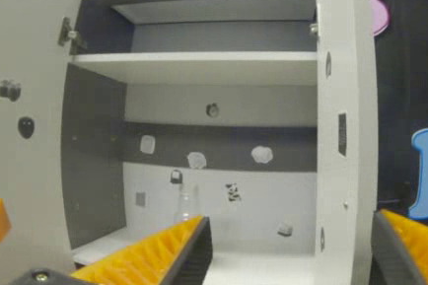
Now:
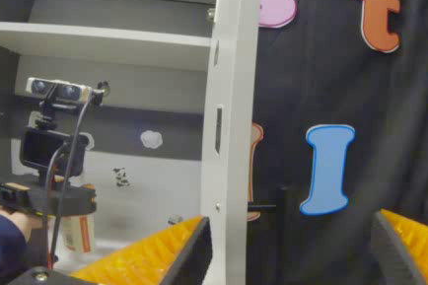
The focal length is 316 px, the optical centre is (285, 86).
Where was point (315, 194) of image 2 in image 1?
[422, 198]
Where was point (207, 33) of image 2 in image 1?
[311, 47]
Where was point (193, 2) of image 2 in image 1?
[292, 20]
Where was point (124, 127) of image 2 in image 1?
[235, 145]
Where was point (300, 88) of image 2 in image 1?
[401, 94]
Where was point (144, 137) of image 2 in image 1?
[255, 153]
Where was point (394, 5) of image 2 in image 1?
out of view
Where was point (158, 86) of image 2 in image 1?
[266, 102]
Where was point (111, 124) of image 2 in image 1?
[222, 143]
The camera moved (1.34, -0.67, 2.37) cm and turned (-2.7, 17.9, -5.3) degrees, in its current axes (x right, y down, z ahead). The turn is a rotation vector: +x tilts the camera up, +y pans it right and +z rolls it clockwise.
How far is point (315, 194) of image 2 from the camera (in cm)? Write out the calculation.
In image 1: (422, 198)
Lens distortion: too large to triangulate
Depth by eye ≈ 87.5 cm
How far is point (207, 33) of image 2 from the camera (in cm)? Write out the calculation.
In image 1: (311, 47)
Lens distortion: too large to triangulate
Depth by eye ≈ 68.9 cm
